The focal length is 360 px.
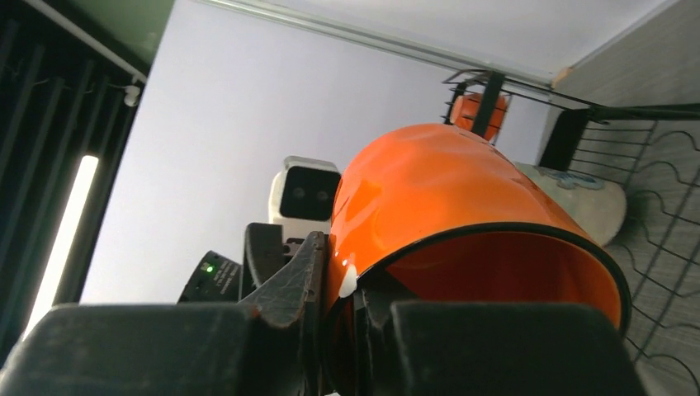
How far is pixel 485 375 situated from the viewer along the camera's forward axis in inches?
1.18

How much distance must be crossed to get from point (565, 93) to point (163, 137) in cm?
90.2

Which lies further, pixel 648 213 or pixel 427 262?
pixel 648 213

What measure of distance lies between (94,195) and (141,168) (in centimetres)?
185.9

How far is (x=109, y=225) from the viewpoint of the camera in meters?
0.859

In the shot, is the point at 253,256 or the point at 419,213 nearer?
the point at 419,213

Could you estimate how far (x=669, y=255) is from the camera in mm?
367

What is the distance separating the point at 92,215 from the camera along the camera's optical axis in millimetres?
2312

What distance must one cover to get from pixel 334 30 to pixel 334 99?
0.521 ft

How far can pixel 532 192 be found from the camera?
10.6 centimetres

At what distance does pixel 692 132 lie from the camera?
380 mm

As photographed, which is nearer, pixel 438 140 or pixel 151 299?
pixel 438 140

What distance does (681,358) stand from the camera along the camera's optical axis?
1.089 feet

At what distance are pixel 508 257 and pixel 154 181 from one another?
34.83 inches

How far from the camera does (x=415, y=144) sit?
13.5cm

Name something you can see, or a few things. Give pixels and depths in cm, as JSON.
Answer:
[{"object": "mug", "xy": [446, 190], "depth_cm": 10.5}]

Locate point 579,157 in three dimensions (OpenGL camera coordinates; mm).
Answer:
(380, 74, -576)

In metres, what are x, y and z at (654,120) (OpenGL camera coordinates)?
(0.382, 0.101, -0.438)
